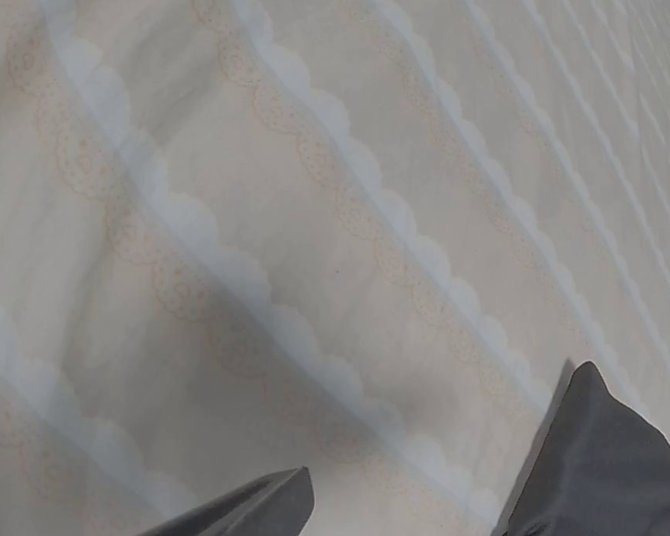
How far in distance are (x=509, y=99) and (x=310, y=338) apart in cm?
20.0

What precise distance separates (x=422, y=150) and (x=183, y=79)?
0.115 metres

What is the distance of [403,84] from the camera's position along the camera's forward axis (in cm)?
20.3

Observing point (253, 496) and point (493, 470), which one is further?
point (493, 470)

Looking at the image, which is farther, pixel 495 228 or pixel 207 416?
pixel 495 228

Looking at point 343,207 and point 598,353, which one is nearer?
point 343,207

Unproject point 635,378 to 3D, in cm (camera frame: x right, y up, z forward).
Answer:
(24.7, -9.7, 26.8)

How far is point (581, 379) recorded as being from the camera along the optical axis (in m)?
0.212

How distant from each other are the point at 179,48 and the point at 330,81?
0.067 m

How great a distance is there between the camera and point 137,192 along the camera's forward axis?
0.146 m

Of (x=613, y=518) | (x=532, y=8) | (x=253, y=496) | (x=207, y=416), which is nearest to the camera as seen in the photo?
(x=253, y=496)

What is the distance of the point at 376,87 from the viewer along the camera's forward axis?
0.196 metres

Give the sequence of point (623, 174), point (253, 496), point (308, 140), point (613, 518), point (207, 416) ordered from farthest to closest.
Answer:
point (623, 174) > point (613, 518) > point (308, 140) > point (207, 416) > point (253, 496)

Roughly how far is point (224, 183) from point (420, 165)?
0.096 meters

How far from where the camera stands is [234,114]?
0.165m

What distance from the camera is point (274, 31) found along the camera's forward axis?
0.175 meters

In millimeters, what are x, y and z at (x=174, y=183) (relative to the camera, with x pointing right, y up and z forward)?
(-60, 30, 153)

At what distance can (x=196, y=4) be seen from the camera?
161mm

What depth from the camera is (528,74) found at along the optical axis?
0.832 ft

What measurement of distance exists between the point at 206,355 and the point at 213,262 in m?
0.033

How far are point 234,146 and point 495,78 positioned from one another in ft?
0.574

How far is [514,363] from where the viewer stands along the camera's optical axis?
0.210 metres

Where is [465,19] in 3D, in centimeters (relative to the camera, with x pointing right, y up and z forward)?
(7.3, 16.4, 23.1)
